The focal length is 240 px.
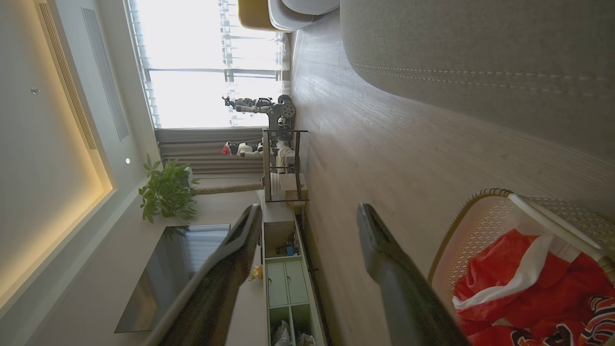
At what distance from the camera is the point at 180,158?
13.536 ft

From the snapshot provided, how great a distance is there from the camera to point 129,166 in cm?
375.9

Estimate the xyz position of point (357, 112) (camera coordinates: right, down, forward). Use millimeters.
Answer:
(256, -305, 1203)

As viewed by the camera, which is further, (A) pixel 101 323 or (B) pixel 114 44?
(B) pixel 114 44

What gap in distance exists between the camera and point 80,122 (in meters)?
2.883

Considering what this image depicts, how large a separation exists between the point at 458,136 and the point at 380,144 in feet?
1.311

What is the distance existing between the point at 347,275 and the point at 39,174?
10.516 feet

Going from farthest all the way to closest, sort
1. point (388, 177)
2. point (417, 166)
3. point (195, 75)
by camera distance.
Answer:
point (195, 75) > point (388, 177) > point (417, 166)

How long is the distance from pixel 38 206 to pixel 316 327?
299.5 cm

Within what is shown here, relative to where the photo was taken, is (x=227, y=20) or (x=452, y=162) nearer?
(x=452, y=162)

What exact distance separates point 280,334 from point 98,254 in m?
2.440

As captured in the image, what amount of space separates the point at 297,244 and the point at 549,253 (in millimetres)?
2160

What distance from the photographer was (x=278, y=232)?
2550 mm

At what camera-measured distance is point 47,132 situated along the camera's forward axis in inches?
97.74

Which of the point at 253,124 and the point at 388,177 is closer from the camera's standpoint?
the point at 388,177

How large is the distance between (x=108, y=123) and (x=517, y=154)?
14.274ft

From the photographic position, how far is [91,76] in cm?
303.3

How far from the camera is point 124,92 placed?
3.610m

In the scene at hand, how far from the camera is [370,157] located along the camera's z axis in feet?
3.553

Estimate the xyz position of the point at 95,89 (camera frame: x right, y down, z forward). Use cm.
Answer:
(-279.3, -111.9, 310.5)

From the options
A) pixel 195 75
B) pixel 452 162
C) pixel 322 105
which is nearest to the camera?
pixel 452 162

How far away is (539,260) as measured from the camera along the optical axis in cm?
33.8

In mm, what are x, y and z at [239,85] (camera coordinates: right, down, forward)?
(-1079, -1431, 3904)
